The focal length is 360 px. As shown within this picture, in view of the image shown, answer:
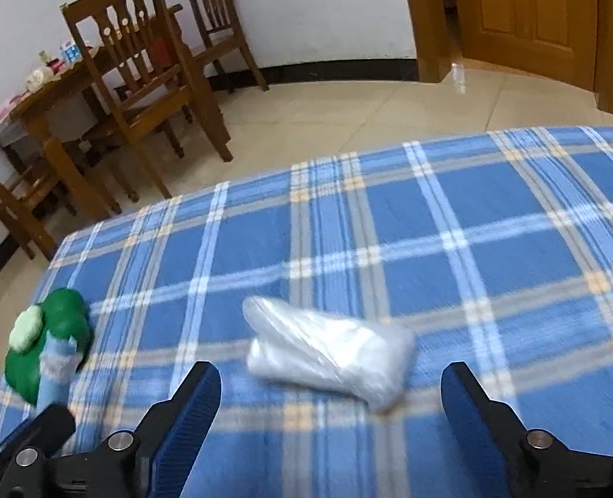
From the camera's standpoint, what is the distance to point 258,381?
0.161m

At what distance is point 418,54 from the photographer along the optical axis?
151.4cm

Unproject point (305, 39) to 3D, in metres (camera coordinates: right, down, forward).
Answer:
(-0.028, -1.163, 1.771)

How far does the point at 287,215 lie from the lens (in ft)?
0.779

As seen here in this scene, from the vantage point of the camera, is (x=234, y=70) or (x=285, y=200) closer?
(x=285, y=200)

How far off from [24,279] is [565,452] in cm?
233.2

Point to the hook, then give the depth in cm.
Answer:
[54,375], 14.0 cm

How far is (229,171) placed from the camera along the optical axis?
4.921 feet

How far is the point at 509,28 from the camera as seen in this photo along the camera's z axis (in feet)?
4.527

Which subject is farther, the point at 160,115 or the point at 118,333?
the point at 160,115

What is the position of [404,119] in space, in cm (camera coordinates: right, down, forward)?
(39.4, -54.1, 138.9)

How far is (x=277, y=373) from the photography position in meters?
0.143

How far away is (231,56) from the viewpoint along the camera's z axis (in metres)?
2.080

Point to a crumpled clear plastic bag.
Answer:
(331, 351)

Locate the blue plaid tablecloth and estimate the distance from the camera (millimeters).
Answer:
(547,252), 157 millimeters

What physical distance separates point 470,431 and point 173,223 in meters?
0.258

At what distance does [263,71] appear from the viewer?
209.1cm

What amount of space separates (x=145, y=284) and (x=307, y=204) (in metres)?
0.127

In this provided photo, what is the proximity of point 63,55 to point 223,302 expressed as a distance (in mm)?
1534

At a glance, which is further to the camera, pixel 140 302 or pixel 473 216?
pixel 140 302
